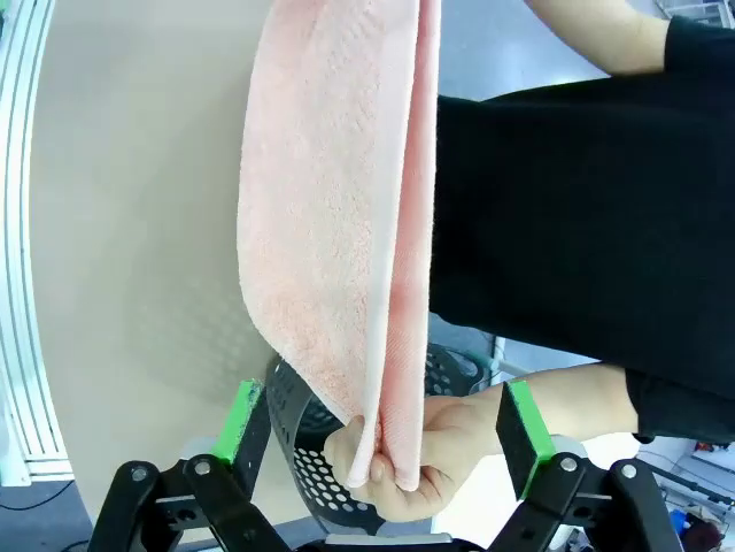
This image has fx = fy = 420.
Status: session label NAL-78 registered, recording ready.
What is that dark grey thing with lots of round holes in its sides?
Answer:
It is a basket.
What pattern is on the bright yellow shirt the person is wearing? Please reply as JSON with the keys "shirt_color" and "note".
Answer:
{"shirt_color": "black", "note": "The shirt is black, not bright yellow, and no pattern can be seen on it."}
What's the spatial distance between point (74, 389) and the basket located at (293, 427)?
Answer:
Approx. 32.1 centimeters.
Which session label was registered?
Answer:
NAL-78
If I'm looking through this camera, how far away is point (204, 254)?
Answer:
Approx. 52.4 centimeters.
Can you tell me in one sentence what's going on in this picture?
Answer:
A person in a black top is holding a light pink towel beside a table, with a dark perforated basket behind it and black gripper jaws with green tips at the edge of the view.
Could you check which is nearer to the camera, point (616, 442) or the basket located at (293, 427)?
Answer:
The basket located at (293, 427).
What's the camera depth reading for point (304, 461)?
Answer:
Approx. 55.1 centimeters.
